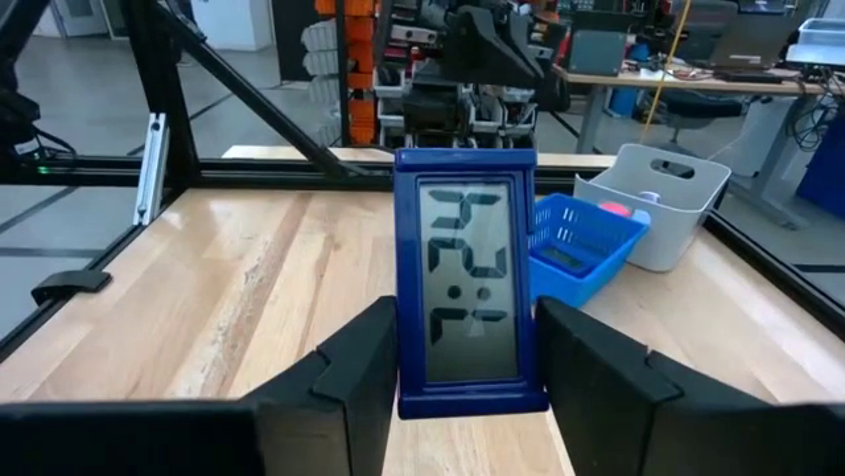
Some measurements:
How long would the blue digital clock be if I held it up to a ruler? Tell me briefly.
around 0.060 m

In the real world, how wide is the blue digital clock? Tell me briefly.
Looks like 0.030 m.

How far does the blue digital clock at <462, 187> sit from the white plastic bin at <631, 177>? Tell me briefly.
About 0.618 m, straight-line.

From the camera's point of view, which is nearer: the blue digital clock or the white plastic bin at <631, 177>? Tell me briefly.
Going with the blue digital clock.

